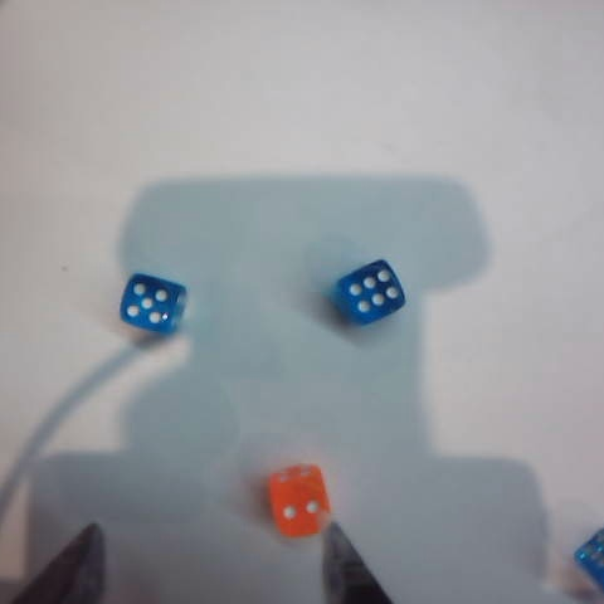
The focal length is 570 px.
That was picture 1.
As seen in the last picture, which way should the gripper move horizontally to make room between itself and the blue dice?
Right.
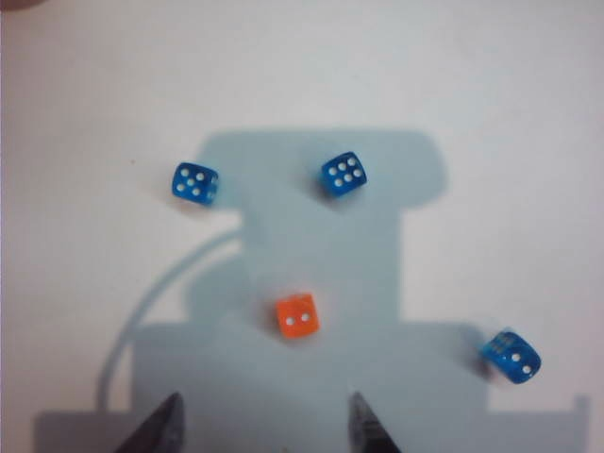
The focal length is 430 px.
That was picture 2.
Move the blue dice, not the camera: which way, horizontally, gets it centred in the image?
Left.
